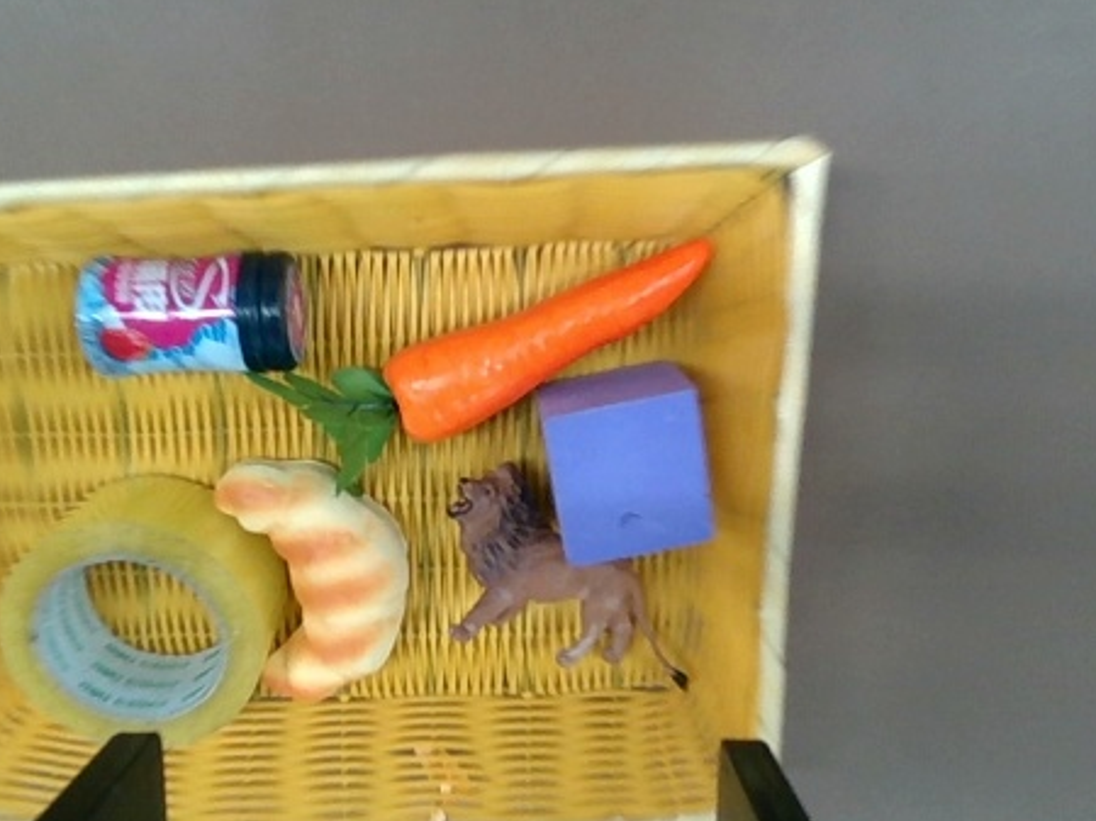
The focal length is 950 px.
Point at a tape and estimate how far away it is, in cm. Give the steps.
Position in the image: (137, 641)
Edge pixels: (51, 714), (237, 528)
Span in pixels = sqrt((237 - 51)^2 + (714 - 528)^2) = 263 px
Real span: about 11.5 cm
Depth = focal length * real span / span in pixels = 950 * 11.5 / 263 = 41.5 cm
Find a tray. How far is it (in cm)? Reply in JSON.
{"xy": [339, 179], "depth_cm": 32.2}
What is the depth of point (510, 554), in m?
0.404
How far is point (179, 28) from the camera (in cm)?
36.8
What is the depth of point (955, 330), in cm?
40.6
